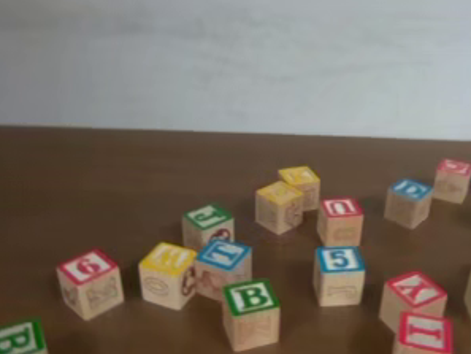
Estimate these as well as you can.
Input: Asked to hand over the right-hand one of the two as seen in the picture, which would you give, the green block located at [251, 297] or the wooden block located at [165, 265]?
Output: the green block
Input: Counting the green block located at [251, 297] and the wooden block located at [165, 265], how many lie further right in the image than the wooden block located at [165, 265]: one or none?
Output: one
